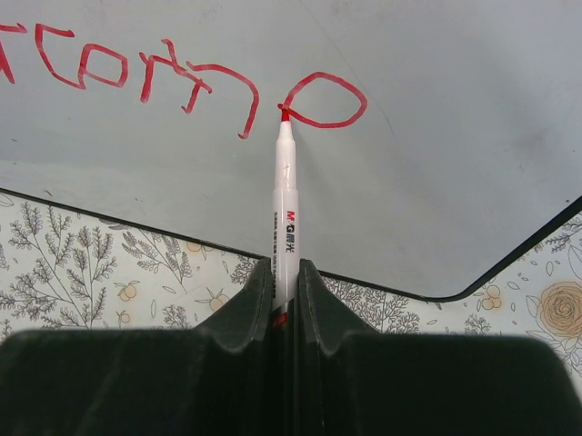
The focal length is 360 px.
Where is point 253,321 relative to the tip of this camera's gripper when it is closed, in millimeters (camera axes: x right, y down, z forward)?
(-7, 3, -68)

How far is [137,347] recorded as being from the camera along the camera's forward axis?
0.031 meters

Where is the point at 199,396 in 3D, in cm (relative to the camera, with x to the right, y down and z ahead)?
(-0.8, 1.6, 3.2)

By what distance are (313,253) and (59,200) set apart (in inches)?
7.48

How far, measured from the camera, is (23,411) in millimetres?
28

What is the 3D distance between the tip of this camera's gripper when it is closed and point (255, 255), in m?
0.112

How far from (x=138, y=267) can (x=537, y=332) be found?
0.951 feet

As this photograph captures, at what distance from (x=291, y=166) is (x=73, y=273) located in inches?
8.61

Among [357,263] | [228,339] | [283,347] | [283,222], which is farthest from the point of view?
[357,263]

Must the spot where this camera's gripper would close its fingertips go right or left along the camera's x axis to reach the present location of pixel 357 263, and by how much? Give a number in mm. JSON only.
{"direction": "right", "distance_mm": 47}

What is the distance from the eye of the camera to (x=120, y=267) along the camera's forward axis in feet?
0.867

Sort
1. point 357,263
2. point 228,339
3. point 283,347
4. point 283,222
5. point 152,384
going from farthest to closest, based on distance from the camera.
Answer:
point 357,263 → point 283,222 → point 283,347 → point 228,339 → point 152,384

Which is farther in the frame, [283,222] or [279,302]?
[283,222]

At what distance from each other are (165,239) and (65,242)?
0.078 metres

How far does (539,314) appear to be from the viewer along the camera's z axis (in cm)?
24.8

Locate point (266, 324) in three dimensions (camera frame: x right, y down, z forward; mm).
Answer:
(-5, 23, 80)

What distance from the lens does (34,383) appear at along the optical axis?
29 mm

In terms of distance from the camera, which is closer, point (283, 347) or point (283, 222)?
point (283, 347)

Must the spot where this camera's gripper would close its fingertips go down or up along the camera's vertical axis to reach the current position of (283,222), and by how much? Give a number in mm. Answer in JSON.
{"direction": "up", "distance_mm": 19}

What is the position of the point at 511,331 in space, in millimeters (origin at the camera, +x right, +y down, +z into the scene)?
(155, 78, 249)

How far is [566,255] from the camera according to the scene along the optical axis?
0.247m

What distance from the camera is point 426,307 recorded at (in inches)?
9.93

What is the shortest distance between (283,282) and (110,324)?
0.684 ft

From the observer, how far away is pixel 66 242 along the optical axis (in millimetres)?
266

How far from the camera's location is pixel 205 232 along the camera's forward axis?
0.249 metres

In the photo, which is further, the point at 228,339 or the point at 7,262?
the point at 7,262

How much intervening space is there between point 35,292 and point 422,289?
28.6 cm
